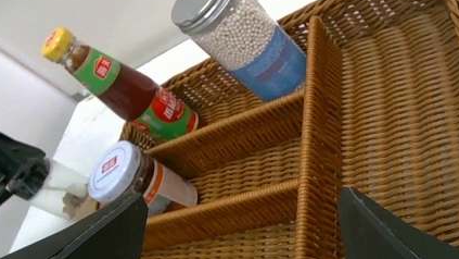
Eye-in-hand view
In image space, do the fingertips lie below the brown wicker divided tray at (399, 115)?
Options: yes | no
yes
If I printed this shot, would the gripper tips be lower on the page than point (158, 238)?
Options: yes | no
no
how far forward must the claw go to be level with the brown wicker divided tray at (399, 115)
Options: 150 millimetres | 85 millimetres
150 millimetres
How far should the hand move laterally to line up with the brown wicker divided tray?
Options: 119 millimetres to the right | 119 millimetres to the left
119 millimetres to the right
